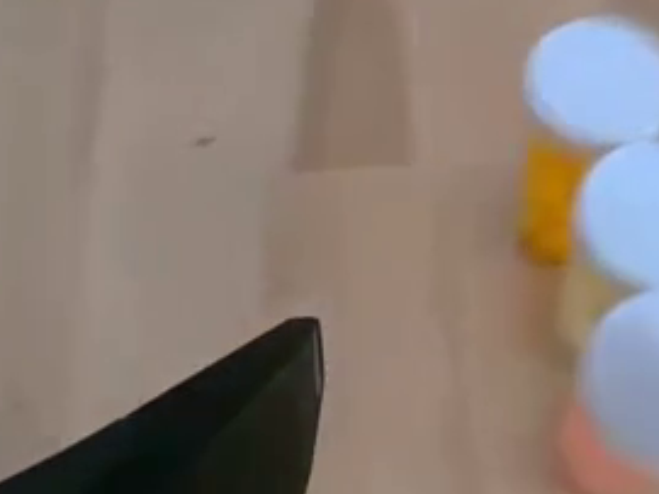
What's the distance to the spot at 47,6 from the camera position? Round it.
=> That's 23 centimetres.
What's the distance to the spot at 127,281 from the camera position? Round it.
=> That's 19 centimetres.
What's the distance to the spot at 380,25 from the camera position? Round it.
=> That's 21 centimetres.
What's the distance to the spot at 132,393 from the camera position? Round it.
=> That's 18 centimetres.
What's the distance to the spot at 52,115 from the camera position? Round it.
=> That's 21 centimetres.
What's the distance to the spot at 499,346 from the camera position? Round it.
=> That's 17 centimetres.
